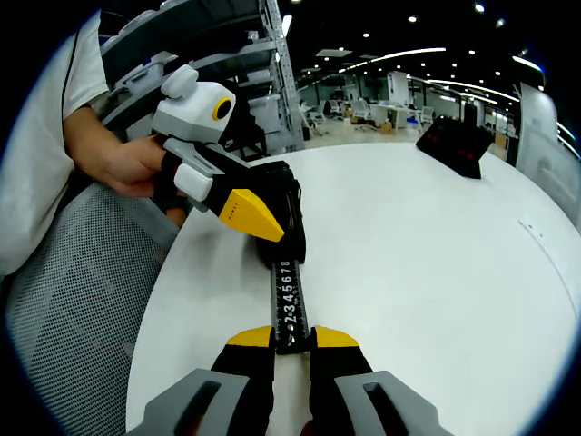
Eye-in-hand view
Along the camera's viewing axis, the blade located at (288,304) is 12.8 centimeters out.
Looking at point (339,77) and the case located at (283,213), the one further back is point (339,77).
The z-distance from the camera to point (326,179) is 31.6 centimeters.
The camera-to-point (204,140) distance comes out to 17.3 centimeters.
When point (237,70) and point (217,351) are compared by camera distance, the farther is point (237,70).
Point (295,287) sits 14.4 centimeters from the camera.
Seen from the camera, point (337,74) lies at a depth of 412.3 centimeters.
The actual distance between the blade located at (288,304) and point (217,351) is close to 6.9 centimeters.
